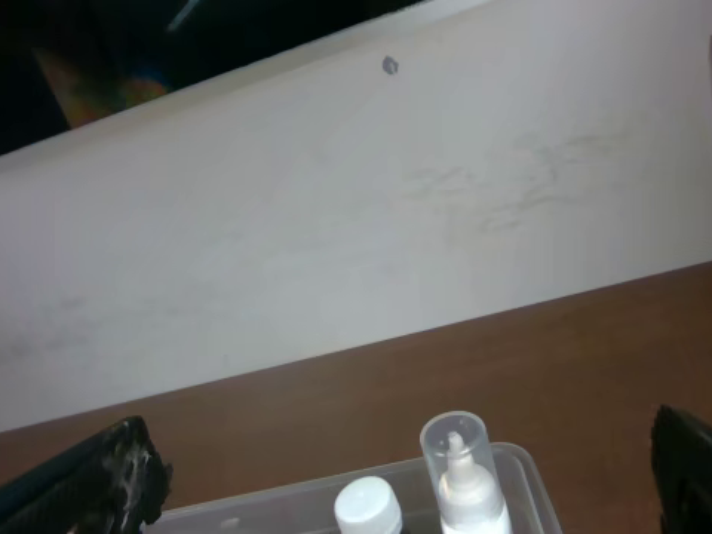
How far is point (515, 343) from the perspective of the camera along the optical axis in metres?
0.551

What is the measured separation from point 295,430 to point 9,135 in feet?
1.757

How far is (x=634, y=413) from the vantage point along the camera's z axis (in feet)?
1.261

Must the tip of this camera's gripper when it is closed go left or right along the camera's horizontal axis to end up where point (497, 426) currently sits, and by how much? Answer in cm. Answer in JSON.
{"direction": "right", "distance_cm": 12.3}

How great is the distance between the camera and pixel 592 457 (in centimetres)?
35.6

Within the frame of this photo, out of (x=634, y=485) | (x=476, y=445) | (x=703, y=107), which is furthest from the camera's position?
(x=703, y=107)

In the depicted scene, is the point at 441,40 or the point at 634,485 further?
the point at 441,40

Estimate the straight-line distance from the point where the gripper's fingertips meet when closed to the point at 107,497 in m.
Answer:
0.048

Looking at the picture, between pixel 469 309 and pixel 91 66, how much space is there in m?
0.571

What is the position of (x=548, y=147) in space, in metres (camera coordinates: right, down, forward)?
(0.233, -0.144, 0.567)

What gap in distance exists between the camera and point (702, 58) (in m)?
0.512

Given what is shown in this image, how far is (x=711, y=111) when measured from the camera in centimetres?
52.8

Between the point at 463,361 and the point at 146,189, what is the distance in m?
0.464

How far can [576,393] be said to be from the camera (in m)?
0.433

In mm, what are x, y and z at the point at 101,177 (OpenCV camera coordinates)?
(-334, -119, 651)

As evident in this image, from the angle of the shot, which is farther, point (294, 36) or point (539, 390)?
point (294, 36)

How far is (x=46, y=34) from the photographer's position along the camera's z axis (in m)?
0.604

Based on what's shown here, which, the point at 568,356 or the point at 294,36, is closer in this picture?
the point at 568,356

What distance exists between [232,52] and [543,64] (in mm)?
367

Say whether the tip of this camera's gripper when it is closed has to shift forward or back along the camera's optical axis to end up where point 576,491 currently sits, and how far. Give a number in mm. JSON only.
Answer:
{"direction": "forward", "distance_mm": 238}

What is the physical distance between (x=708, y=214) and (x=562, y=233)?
176 millimetres

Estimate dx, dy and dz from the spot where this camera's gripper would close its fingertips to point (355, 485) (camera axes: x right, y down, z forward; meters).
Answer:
(-0.005, 0.074, 0.145)

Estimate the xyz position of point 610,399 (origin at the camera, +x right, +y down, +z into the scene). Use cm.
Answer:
(22.4, 11.7, 40.9)

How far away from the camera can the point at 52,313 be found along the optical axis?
72.6cm

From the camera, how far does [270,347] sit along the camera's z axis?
27.56 inches

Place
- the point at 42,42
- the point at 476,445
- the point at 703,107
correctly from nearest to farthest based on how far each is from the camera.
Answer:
the point at 476,445 < the point at 703,107 < the point at 42,42

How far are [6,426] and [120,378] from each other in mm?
229
